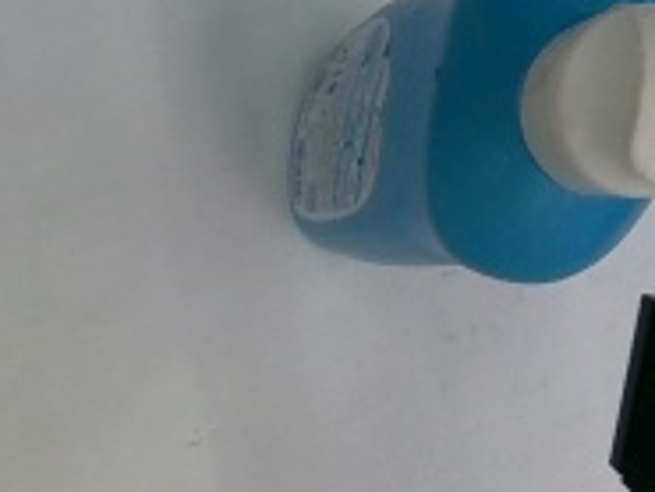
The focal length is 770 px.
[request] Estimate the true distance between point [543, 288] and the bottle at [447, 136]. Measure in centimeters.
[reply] 20.3 cm
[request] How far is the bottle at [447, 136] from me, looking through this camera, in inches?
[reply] 6.6 in
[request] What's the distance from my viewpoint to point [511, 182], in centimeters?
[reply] 16.2 cm
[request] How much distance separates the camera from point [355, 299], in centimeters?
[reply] 33.3 cm
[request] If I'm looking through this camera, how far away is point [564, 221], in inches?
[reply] 6.6 in
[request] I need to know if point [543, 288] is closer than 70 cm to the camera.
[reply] yes
